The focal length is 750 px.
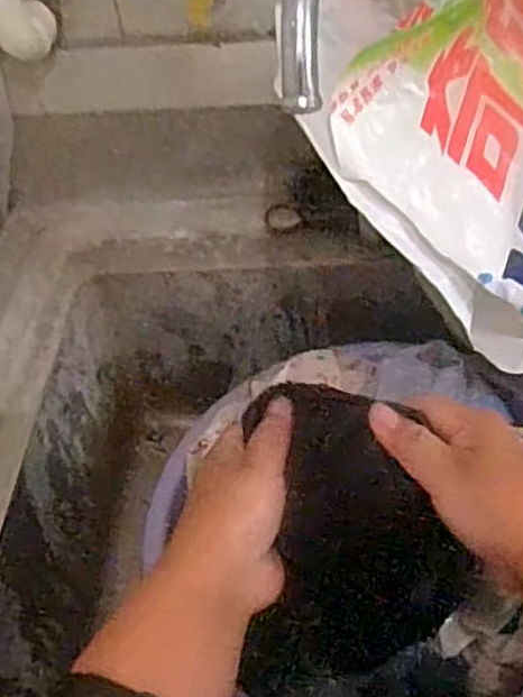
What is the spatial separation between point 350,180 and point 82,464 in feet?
1.071

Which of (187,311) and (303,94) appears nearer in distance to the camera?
(303,94)

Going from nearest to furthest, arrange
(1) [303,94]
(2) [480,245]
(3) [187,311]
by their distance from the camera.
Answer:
(1) [303,94] < (2) [480,245] < (3) [187,311]

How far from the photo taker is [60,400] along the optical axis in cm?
60.2

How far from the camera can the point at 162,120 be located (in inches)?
25.56

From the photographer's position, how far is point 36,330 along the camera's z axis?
61.1 centimetres

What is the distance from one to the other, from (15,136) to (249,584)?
1.430ft

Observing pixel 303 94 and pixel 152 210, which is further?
pixel 152 210

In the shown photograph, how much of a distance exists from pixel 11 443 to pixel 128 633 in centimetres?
21.7

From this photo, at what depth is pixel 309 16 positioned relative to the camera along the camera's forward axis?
15.02 inches

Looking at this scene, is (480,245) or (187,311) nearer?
(480,245)

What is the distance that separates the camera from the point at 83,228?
2.249 feet

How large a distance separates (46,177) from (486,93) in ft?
1.205

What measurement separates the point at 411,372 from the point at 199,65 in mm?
288

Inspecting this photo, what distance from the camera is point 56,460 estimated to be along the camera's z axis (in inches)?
23.16

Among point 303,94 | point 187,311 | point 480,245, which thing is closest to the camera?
point 303,94

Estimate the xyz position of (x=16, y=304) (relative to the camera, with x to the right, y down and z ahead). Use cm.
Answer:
(-18.8, -3.1, 62.6)

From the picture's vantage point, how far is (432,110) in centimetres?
49.2

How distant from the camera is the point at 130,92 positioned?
2.103 ft

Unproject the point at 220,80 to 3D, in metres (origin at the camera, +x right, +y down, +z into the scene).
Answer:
(-0.029, -0.207, 0.626)

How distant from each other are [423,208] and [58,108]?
1.053 ft

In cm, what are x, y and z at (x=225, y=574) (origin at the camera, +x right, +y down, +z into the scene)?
(-1.8, 11.6, 38.2)

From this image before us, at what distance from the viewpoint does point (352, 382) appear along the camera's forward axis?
1.940 ft
